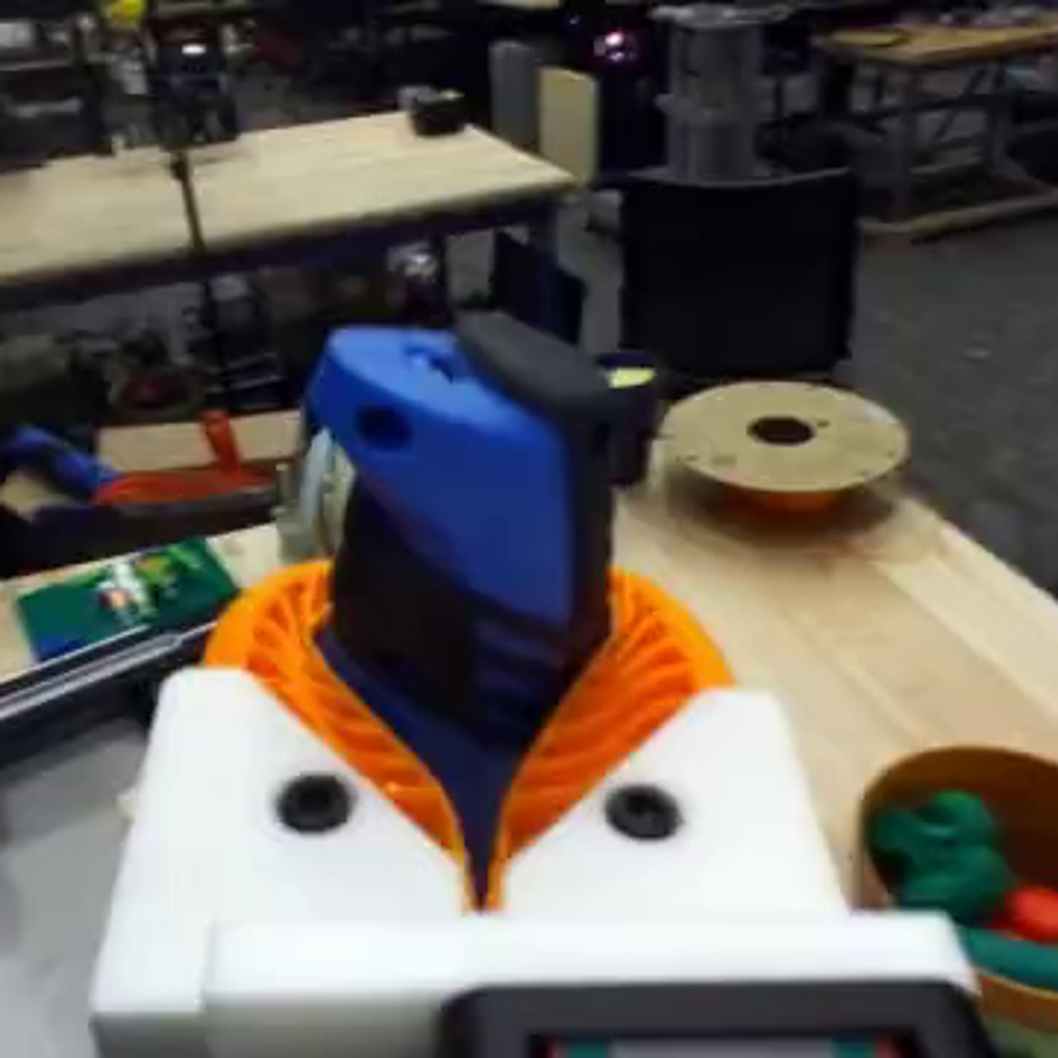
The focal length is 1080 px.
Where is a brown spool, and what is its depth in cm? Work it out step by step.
Pixel: (789, 442)
Opposite edges: (671, 448), (906, 448)
Apparent size = 906 - 671 = 235 px
Real size ~ 20.2 cm
Distance from the camera = focal length * real size / apparent size = 1080 * 20.2 / 235 = 92.8 cm
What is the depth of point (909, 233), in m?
3.996
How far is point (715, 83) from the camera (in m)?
3.552
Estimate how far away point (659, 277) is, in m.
2.075
